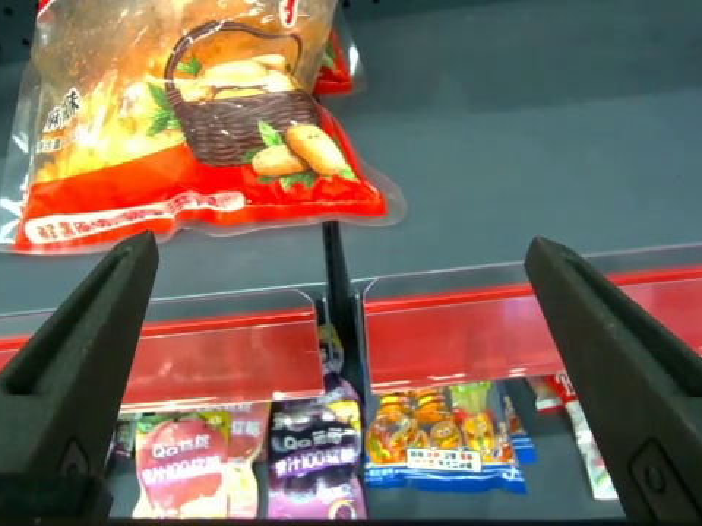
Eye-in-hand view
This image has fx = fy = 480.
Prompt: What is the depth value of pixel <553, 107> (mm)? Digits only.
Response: 285

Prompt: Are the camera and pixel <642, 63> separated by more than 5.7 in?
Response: yes

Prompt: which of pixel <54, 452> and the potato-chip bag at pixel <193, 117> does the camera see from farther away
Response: potato-chip bag at pixel <193, 117>

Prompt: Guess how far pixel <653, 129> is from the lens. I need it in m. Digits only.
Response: 0.266

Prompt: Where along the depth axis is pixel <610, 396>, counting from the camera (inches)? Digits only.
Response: 3.7

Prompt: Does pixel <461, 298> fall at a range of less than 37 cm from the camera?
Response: yes

